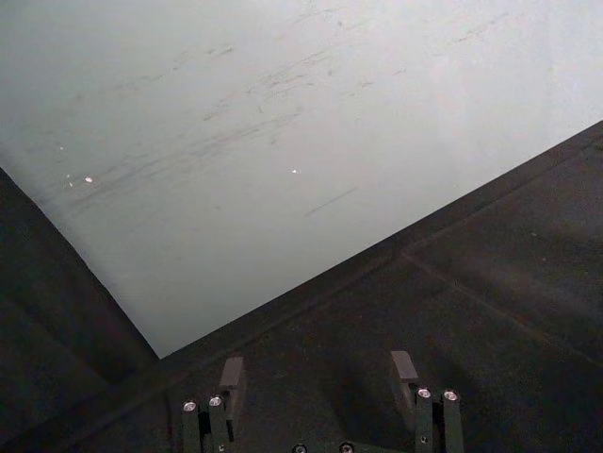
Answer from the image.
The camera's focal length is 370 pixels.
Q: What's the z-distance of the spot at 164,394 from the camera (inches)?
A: 14.2 in
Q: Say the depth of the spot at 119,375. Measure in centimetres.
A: 62.6 cm
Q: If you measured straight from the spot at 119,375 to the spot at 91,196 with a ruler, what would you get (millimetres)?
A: 305 mm
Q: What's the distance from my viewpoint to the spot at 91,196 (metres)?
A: 0.612 m
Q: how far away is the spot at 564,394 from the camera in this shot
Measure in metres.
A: 0.243 m
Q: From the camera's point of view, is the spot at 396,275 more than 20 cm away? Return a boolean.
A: true
